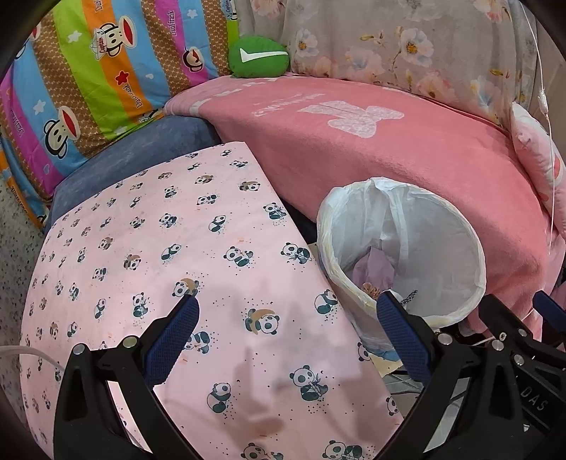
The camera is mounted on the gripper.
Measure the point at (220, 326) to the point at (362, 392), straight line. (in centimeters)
roughly 15 cm
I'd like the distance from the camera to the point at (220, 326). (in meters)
The camera is 0.20 m from the point at (220, 326).
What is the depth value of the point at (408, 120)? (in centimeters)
About 46 cm.
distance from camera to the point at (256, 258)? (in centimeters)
Its depth is about 26 cm.
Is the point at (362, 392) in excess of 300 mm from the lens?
no
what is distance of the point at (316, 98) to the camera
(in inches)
Close to 23 in.
